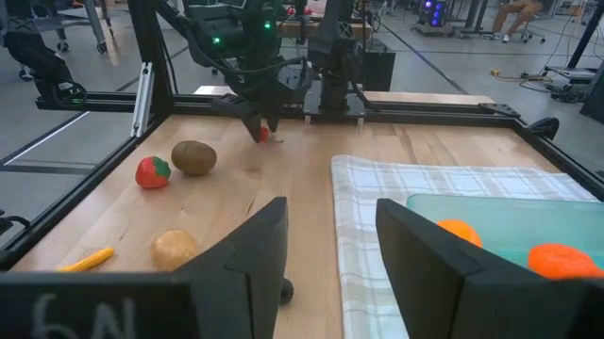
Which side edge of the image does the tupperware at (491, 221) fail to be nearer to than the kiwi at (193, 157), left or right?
left
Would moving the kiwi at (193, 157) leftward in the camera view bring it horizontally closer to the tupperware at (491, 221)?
no
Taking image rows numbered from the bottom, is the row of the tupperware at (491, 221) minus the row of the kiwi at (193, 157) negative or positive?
negative
